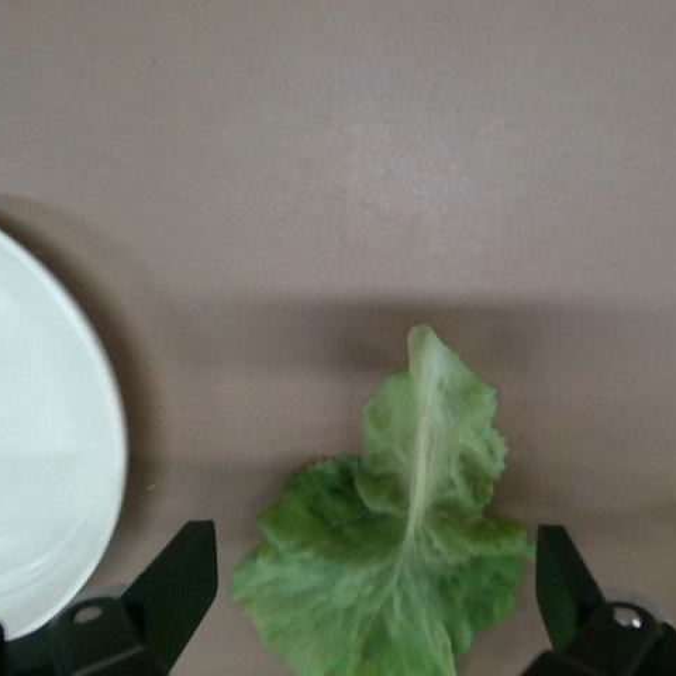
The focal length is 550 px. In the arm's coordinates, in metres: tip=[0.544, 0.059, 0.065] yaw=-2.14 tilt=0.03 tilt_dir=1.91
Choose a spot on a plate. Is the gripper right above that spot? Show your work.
Plate: pixel (42, 407)
Going straight down, the gripper lands at: (392, 466)
Offset right in the picture ~ -0.148 m
Offset up in the picture ~ 0.023 m
Picture right, in the arm's axes = (cos(yaw), sin(yaw)) = (cos(-2.14), sin(-2.14)) = (-0.539, -0.842)
Picture up, in the arm's axes = (-sin(yaw), cos(yaw)) = (0.842, -0.539)
Move = offset right * picture right + offset up * picture up = -0.148 * (-0.539, -0.842) + 0.023 * (0.842, -0.539) = (0.099, 0.112) m
Goal = tip + move = (0.544, 0.059) + (0.099, 0.112) = (0.643, 0.171) m
Length of the move = sqrt(0.099**2 + 0.112**2) = 0.149 m
Lined up (within 0.02 m)? 0.149 >= 0.02, so no
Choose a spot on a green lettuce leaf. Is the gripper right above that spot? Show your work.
Green lettuce leaf: pixel (380, 566)
Going straight down, the gripper lands at: (392, 466)
Offset right in the picture ~ -0.005 m
Offset up in the picture ~ -0.042 m
Picture right, in the arm's axes = (cos(yaw), sin(yaw)) = (cos(-2.14), sin(-2.14)) = (-0.539, -0.842)
Picture up, in the arm's axes = (-sin(yaw), cos(yaw)) = (0.842, -0.539)
Move = offset right * picture right + offset up * picture up = -0.005 * (-0.539, -0.842) + (-0.042) * (0.842, -0.539) = (-0.033, 0.027) m
Goal = tip + move = (0.544, 0.059) + (-0.033, 0.027) = (0.511, 0.086) m
Length of the move = sqrt((-0.033)**2 + 0.027**2) = 0.043 m
Lined up (within 0.02 m)? 0.043 >= 0.02, so no
